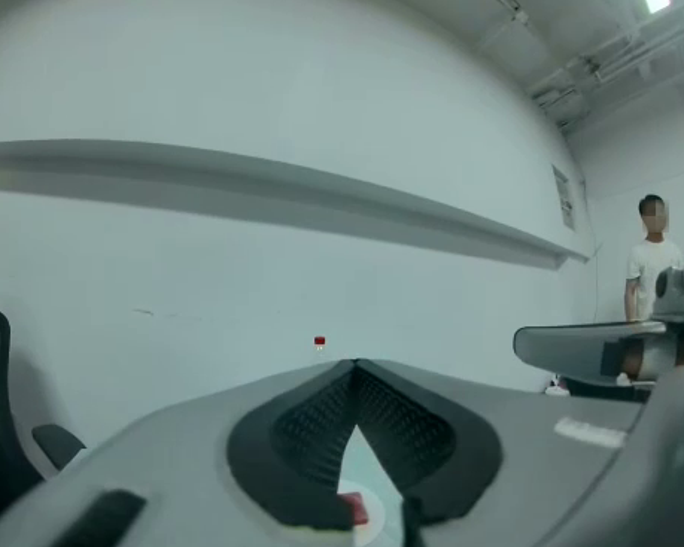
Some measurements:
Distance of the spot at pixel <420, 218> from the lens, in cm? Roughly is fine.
101 cm
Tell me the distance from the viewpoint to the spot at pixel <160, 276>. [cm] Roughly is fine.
64 cm
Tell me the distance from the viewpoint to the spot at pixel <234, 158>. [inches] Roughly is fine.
24 in
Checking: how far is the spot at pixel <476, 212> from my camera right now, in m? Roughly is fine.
0.92 m
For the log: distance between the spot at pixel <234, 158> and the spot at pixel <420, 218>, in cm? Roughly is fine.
82 cm
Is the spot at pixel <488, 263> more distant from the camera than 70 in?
no
